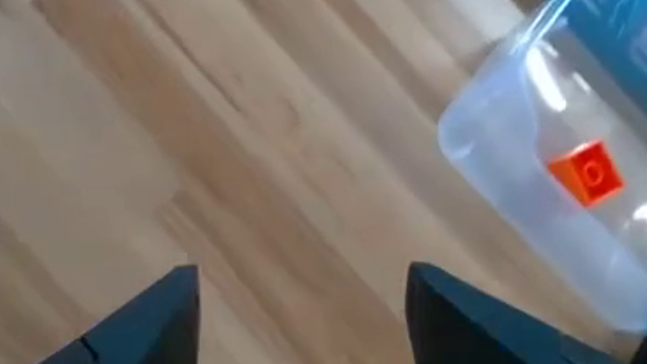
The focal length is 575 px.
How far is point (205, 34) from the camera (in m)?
0.305
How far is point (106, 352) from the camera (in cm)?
7.1
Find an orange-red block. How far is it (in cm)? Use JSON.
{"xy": [589, 173], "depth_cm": 33.8}
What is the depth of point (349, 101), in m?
0.324
